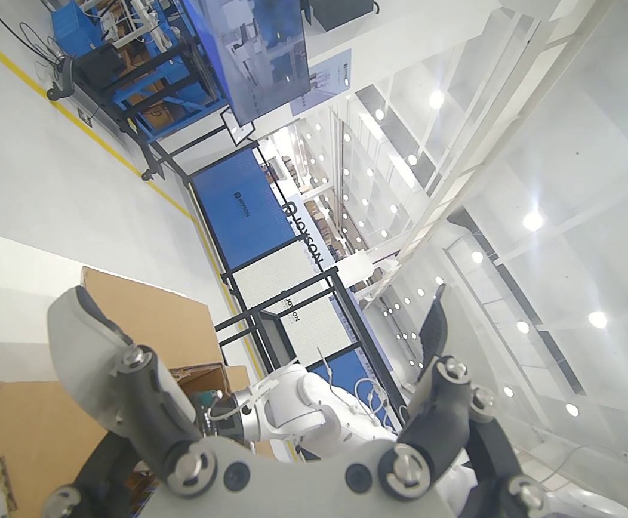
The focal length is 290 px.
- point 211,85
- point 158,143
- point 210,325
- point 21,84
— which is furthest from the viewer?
point 158,143

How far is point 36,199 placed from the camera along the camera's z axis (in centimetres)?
125.7

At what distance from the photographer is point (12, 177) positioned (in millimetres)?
1165

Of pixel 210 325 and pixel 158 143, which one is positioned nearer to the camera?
pixel 210 325

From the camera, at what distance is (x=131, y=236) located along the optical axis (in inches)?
75.62

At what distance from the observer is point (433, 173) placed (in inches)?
204.35

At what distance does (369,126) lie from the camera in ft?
17.030

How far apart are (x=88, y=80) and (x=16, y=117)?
2.888 feet

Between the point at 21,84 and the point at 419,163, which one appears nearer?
the point at 21,84

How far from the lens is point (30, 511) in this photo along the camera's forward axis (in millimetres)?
125

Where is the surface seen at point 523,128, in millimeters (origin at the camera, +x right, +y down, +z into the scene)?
(3426, -2146, 4764)

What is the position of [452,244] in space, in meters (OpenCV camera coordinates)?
(2.692, -0.283, 5.678)

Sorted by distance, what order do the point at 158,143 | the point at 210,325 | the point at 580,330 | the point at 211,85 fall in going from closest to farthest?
the point at 210,325 < the point at 211,85 < the point at 158,143 < the point at 580,330

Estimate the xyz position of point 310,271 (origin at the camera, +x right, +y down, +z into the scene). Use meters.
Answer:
(-0.040, 0.151, 3.346)

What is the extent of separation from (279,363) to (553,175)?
17.725 ft

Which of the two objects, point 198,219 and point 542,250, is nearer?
point 198,219

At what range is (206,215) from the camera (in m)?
3.640

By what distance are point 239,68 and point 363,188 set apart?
3884 mm

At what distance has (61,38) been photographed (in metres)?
2.142

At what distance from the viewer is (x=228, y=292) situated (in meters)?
3.348

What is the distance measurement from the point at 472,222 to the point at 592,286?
2.078 m

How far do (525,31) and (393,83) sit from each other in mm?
2006

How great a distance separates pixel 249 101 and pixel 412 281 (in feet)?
15.654
